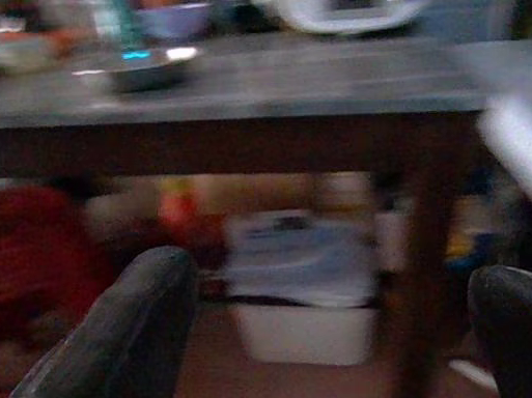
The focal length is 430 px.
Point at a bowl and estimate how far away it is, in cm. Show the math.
Pixel: (177, 23)
Endpoints: (143, 27), (209, 18)
Size in the image = √((209 − 143)² + (27 − 18)²) = 67 px
Physical size ≈ 13.7 cm
Distance = focal length × physical size ÷ size in the image = 430 × 13.7 ÷ 67 = 87.9 cm
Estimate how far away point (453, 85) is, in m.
0.438
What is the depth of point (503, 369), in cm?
8.8
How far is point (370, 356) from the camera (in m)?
1.052
